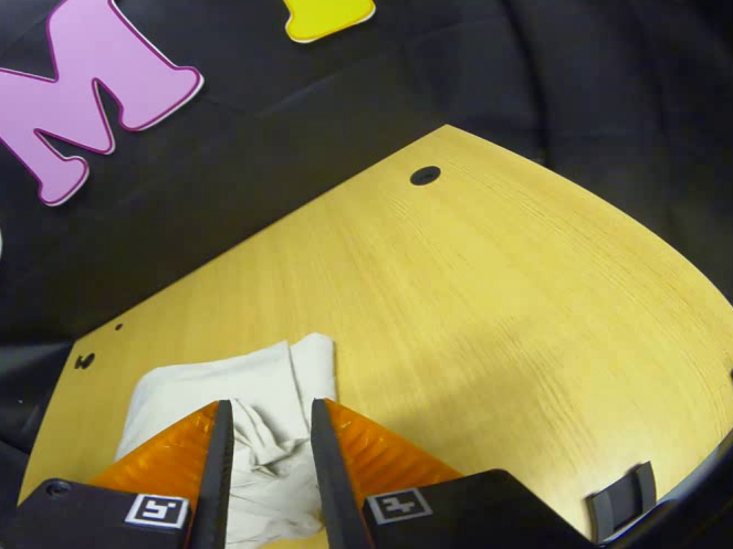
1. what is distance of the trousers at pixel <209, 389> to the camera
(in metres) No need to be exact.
Looks like 0.38 metres.
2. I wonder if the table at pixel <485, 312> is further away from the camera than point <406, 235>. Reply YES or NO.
NO
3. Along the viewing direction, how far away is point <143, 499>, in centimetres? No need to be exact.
6 centimetres from the camera.
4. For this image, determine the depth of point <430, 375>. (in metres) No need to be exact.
Looks like 0.33 metres.
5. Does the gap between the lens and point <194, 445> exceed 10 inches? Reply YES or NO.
NO
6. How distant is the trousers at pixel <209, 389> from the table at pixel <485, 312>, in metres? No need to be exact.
Roughly 0.33 metres in a straight line.
